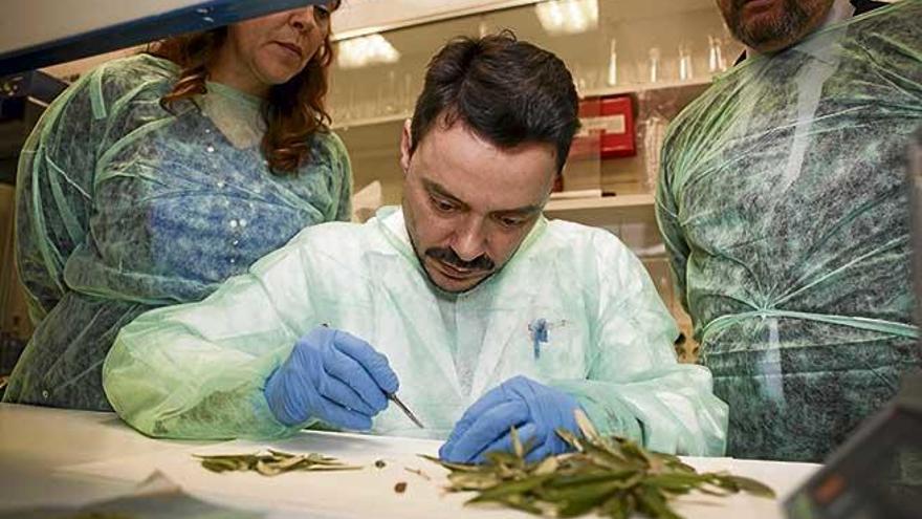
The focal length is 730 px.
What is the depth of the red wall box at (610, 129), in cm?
250.6
